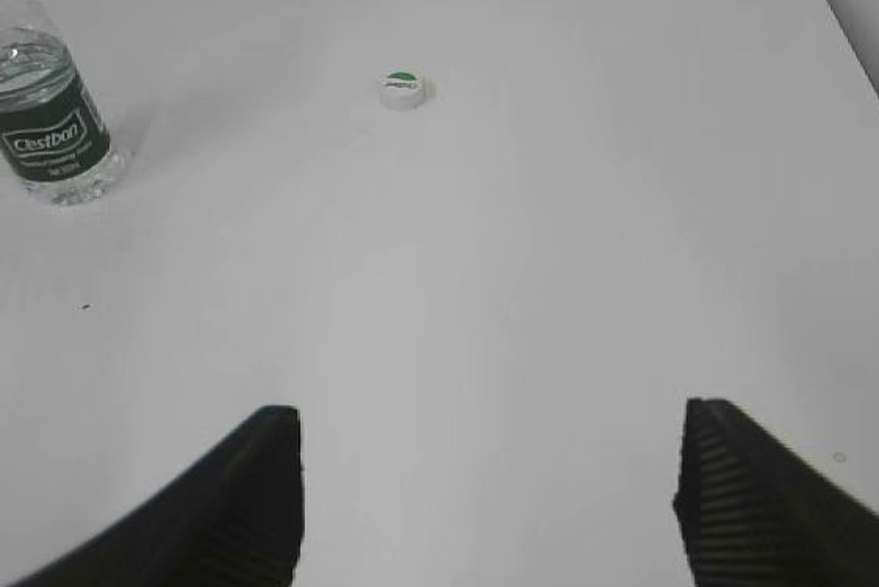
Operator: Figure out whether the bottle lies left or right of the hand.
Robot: left
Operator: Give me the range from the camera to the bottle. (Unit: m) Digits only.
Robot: 0.444
